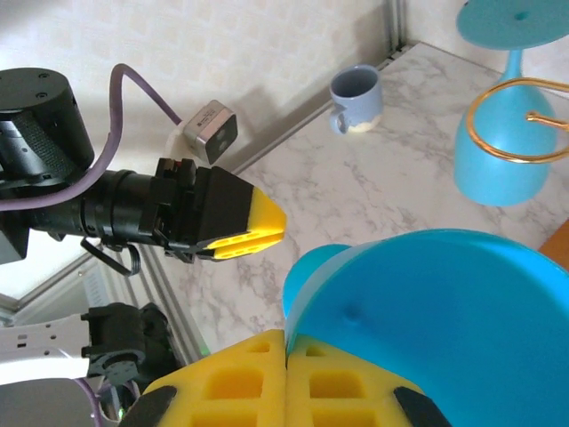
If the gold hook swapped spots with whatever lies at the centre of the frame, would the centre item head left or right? right
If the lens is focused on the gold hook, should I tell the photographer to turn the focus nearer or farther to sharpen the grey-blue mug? farther
